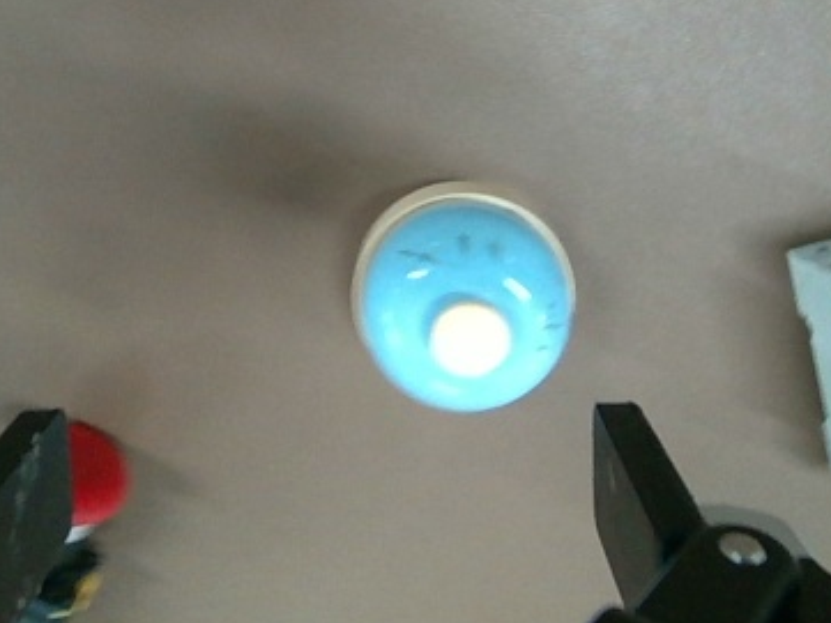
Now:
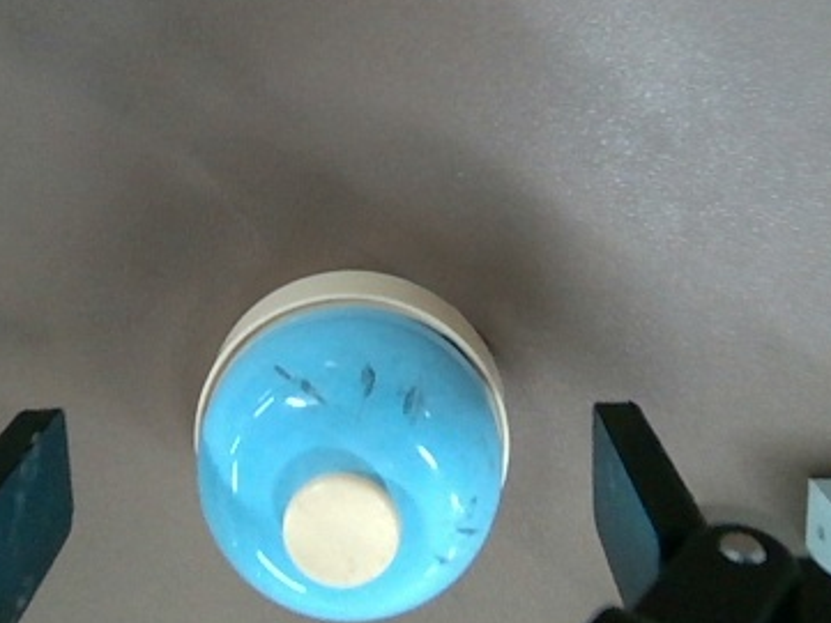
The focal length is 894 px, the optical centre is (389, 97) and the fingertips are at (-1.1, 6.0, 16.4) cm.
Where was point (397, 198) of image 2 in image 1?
[451, 125]
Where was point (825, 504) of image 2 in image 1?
[799, 263]
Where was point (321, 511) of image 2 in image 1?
[454, 328]
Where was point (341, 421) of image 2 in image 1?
[453, 271]
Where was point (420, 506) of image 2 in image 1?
[518, 314]
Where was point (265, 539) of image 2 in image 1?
[423, 360]
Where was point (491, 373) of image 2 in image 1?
[546, 225]
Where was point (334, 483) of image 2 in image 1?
[459, 309]
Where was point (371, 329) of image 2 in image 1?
[457, 214]
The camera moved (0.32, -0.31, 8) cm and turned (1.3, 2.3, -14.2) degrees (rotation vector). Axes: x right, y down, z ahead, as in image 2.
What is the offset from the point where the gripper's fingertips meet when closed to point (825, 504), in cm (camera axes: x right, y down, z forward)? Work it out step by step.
Same point in image 1: (799, 263)
Lens distortion: small
With the camera's turn undone = (799, 263) rotated by (-1.3, -2.3, 14.2) degrees = (704, 371)
Shift in y = 371 - 504 = -133 px
Pixels from centre = 371 - 97 = 274 px
Depth = (focal length * move down - pixels from centre * move ahead) / shift = (894 * (-0.31) - 274 * 8) / (-133) = (-277.14 - 2192) / (-133) = -2469.14 / (-133) = 18.6 cm
Right of the camera ~ 9.2 cm
Down from the camera ~ 8.6 cm
Offset = (right, down, depth) - fingertips = (9.2, 8.6, 18.6) - (-1.1, 6.0, 16.4) = (10.3, 2.6, 2.2) cm
If I closed now, would that point be between the fingertips? no
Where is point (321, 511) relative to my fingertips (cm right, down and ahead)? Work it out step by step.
Same point in image 1: (454, 328)
Lens distortion: small
With the camera's turn undone = (454, 328) rotated by (-1.3, -2.3, 14.2) degrees = (357, 354)
Shift in y = 354 - 511 = -157 px
Pixels from centre = 354 - 97 = 257 px
Depth = (focal length * move down - pixels from centre * move ahead) / shift = (894 * (-0.31) - 257 * 8) / (-157) = (-277.14 - 2056) / (-157) = -2333.14 / (-157) = 14.9 cm
Right of the camera = (x - centre x) * depth / focal length = (321 - 389) * 14.9 / 894 = -1.1 cm
Down from the camera = (y - centre y) * depth / focal length = (511 - 97) * 14.9 / 894 = 6.9 cm
Offset = (right, down, depth) - fingertips = (-1.1, 6.9, 14.9) - (-1.1, 6.0, 16.4) = (0.0, 0.9, -1.5) cm
If I closed now, would that point be between the fingertips? yes
